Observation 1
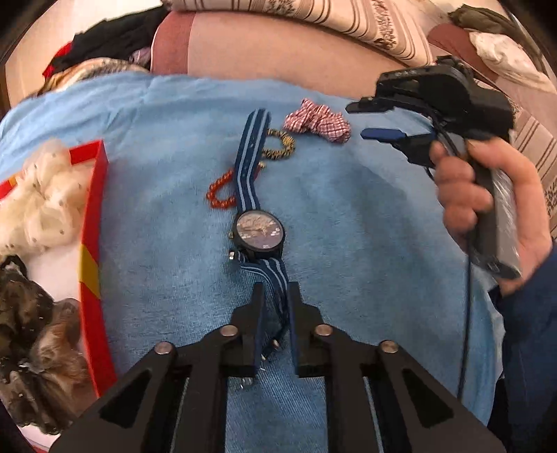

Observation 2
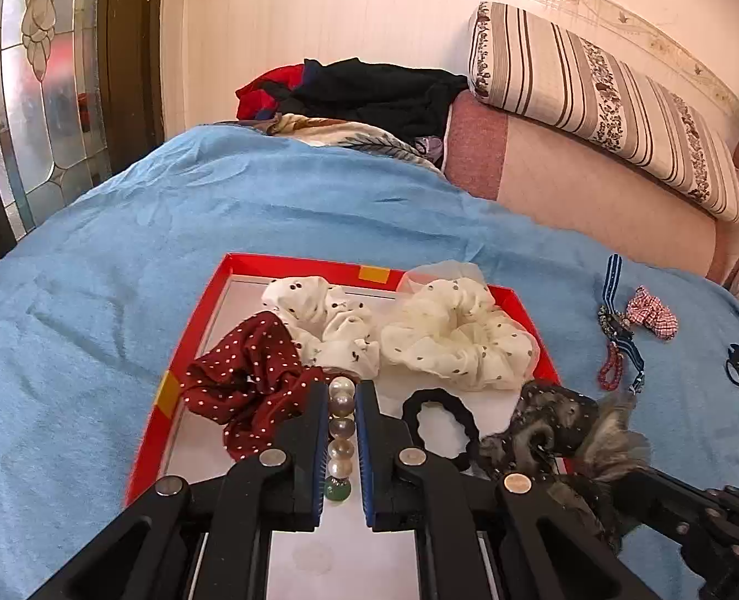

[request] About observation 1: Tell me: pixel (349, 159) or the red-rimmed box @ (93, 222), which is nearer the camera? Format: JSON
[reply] {"answer": "red-rimmed box @ (93, 222)"}
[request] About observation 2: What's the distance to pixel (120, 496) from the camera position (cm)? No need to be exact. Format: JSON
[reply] {"answer_cm": 13}
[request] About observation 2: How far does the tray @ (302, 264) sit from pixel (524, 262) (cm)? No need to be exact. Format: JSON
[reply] {"answer_cm": 28}
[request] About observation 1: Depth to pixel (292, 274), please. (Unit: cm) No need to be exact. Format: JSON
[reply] {"answer_cm": 15}
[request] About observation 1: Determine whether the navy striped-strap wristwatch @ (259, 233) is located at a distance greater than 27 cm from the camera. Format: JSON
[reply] {"answer": false}
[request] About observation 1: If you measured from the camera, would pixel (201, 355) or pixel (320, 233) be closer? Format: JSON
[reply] {"answer": "pixel (201, 355)"}
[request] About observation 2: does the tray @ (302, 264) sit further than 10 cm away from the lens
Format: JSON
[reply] {"answer": true}
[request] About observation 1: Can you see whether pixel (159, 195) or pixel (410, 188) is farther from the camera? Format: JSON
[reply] {"answer": "pixel (410, 188)"}
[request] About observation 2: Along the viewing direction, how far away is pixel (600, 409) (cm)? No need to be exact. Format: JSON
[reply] {"answer_cm": 12}
